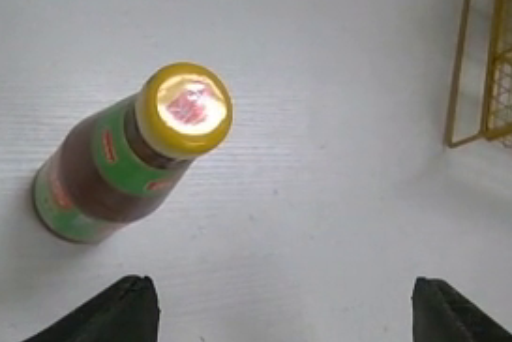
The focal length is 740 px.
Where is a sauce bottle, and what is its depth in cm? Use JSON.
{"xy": [117, 164], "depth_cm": 28.9}
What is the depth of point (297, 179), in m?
0.49
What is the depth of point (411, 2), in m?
0.57
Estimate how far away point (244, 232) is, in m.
0.47
